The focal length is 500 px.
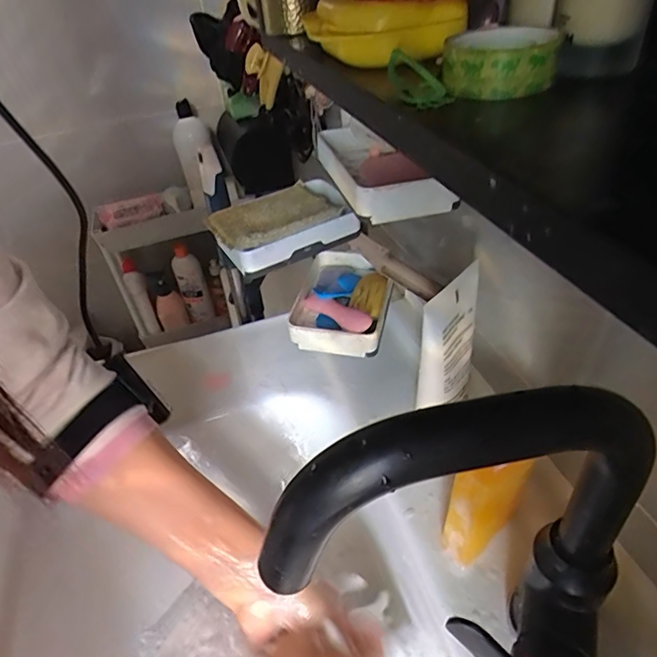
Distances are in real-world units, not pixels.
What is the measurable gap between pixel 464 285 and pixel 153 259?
0.996 meters

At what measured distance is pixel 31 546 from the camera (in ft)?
1.376

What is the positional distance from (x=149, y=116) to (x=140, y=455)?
3.231 ft

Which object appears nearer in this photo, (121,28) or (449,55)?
(449,55)

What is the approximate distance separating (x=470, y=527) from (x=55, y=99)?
1211mm

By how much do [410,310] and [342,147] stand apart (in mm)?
201

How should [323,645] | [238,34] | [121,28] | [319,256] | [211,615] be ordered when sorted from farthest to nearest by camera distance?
1. [121,28]
2. [238,34]
3. [319,256]
4. [211,615]
5. [323,645]

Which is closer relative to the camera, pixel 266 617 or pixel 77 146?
pixel 266 617

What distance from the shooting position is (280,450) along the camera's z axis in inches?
20.25

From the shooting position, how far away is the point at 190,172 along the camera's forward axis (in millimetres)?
1056

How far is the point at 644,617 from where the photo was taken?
0.300m

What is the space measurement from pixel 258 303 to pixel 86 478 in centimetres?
37.1

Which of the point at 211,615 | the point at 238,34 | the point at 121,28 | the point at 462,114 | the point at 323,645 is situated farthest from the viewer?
the point at 121,28

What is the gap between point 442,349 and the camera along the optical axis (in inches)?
13.55

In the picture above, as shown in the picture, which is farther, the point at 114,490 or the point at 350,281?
the point at 350,281

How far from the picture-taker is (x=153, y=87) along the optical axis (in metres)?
1.095

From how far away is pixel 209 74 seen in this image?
106.9 cm

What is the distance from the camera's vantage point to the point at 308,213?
0.465 m

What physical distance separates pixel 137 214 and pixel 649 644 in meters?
1.071

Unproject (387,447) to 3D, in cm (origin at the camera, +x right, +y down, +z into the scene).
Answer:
(1.9, 3.9, 16.2)

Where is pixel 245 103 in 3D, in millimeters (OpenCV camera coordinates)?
(-165, -448, 990)

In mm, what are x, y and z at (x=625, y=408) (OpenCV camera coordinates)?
(109, 29, 183)

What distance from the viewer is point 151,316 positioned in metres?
1.222
